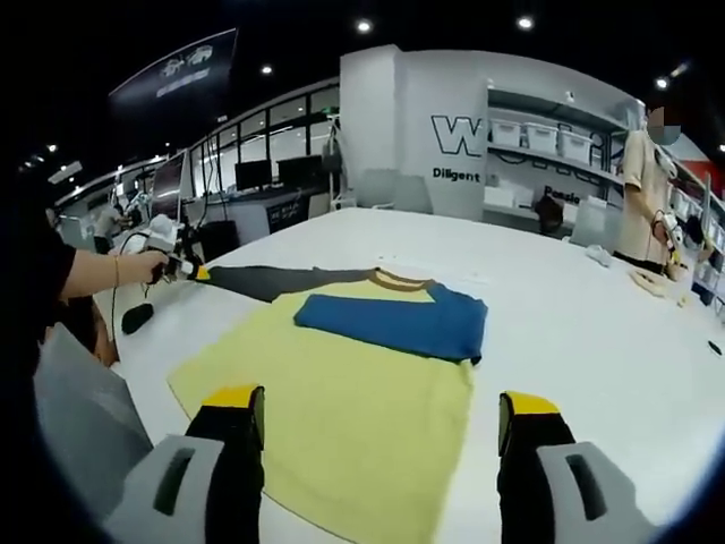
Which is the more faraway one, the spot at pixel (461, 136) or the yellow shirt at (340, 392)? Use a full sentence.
When the spot at pixel (461, 136) and the yellow shirt at (340, 392) are compared by camera distance, the farther is the spot at pixel (461, 136).
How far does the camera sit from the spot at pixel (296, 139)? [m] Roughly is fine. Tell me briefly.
The depth of the spot at pixel (296, 139) is 3.31m.
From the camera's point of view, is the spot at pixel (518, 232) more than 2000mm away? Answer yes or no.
no
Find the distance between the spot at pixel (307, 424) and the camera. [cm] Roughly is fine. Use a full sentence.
The camera is separated from the spot at pixel (307, 424) by 21cm.
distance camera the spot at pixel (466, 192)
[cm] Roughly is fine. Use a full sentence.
From the viewpoint of this photo, the spot at pixel (466, 192) is 237cm away.
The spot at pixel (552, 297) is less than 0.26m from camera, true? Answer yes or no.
no
